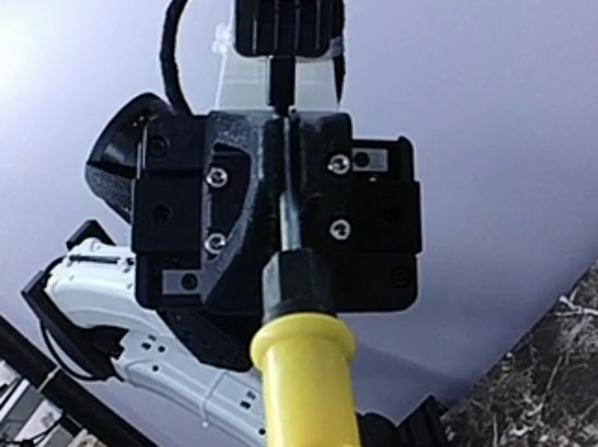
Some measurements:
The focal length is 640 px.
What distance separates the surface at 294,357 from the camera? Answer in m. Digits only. 0.107
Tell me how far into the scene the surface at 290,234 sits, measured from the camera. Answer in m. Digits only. 0.137
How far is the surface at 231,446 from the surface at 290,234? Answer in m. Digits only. 0.668
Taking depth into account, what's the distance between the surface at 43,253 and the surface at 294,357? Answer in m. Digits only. 0.675
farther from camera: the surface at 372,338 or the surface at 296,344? surface at 372,338
